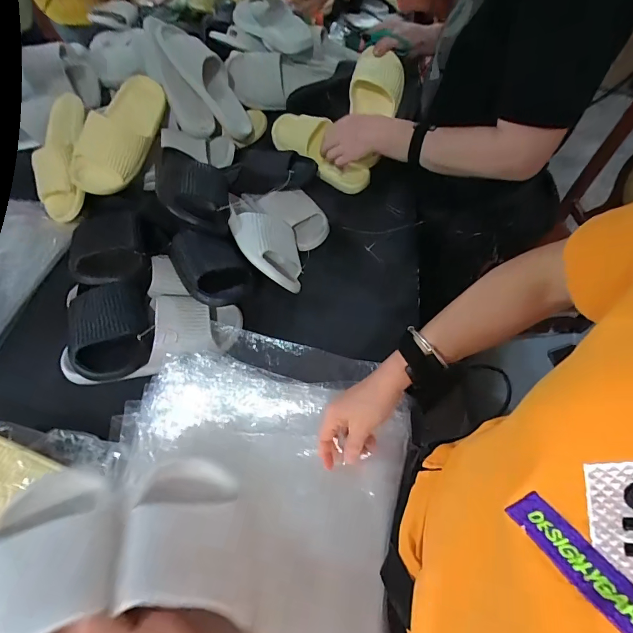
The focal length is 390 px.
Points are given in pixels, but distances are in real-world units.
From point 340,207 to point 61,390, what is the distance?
23.10 inches

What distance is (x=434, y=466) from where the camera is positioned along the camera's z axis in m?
0.391

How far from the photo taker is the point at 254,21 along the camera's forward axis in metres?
0.992

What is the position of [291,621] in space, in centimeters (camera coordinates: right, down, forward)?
(-2.4, 29.0, 37.1)

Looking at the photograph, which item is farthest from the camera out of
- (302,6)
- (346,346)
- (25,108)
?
(302,6)

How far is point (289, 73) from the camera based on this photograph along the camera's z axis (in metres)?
0.969

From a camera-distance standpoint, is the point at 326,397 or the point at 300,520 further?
the point at 326,397

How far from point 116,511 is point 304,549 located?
0.190m

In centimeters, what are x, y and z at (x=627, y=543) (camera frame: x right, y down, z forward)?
(11.1, 8.1, 13.9)

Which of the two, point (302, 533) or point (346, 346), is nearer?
point (302, 533)

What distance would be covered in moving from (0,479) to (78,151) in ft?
1.914

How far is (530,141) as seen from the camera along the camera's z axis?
547mm

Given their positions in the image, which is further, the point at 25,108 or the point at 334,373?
the point at 25,108

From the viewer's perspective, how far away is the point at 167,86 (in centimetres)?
84.0

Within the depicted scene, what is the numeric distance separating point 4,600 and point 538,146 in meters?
0.753

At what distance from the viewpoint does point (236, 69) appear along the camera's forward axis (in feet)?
3.102

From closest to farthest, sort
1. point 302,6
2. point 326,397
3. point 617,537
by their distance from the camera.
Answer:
1. point 617,537
2. point 326,397
3. point 302,6

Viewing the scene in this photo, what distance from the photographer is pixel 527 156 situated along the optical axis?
0.567 m

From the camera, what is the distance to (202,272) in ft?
1.904

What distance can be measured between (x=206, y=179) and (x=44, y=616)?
1.932 ft

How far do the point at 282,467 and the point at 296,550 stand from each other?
8.8cm

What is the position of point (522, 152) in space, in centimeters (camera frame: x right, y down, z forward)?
(29.8, -23.8, 56.4)

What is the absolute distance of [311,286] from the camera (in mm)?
680
